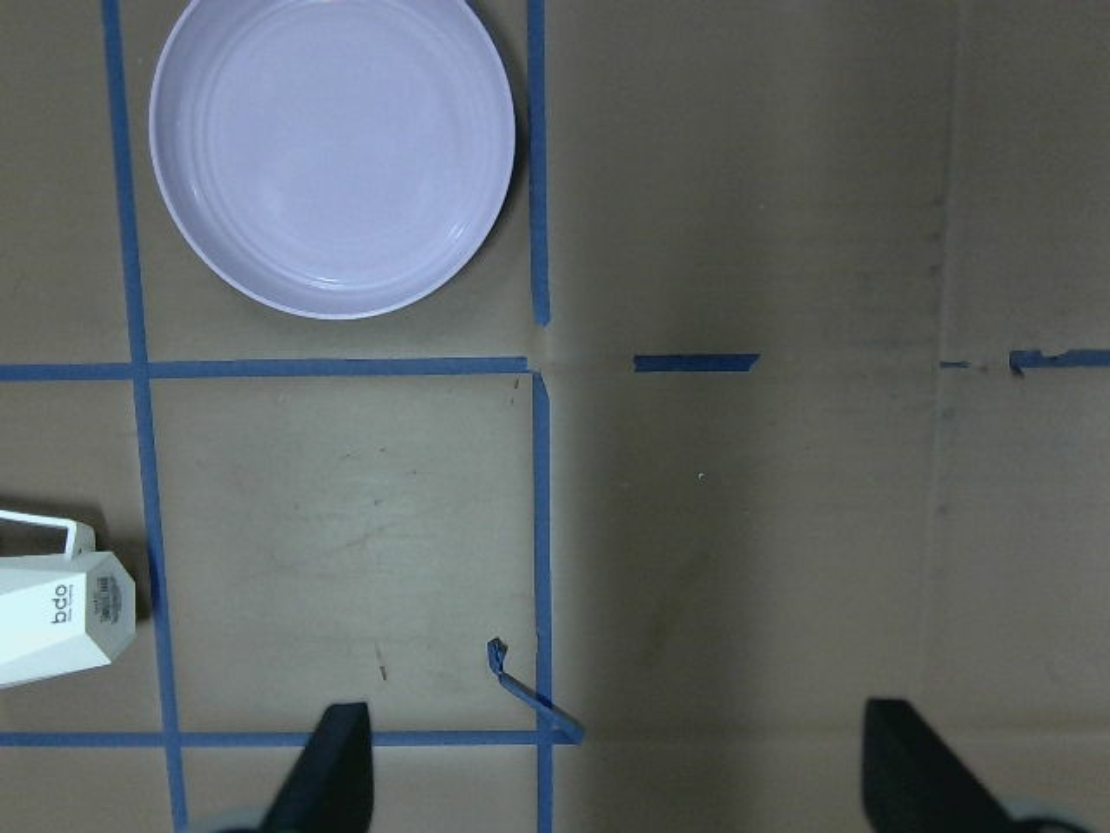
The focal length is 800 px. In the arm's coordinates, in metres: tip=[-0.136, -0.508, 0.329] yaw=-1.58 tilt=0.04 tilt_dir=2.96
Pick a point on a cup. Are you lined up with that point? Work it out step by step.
Cup: at (49, 622)
Where the gripper would land: (584, 435)
Error right in the picture ≈ -0.293 m
Error up in the picture ≈ -0.091 m
Picture right, in the arm's axes = (cos(yaw), sin(yaw)) = (cos(-1.58), sin(-1.58)) = (-0.009, -1.000)
Picture up, in the arm's axes = (-sin(yaw), cos(yaw)) = (1.000, -0.009)
Move = error right · picture right + error up · picture up = -0.293 · (-0.009, -1.000) + (-0.091) · (1.000, -0.009) = (-0.088, 0.294) m
Target = tip + move = (-0.136, -0.508) + (-0.088, 0.294) = (-0.224, -0.214) m
Length of the move = √((-0.088)² + 0.294²) = 0.307 m
Lined up (within 0.02 m)? 0.307 ≥ 0.02, so no
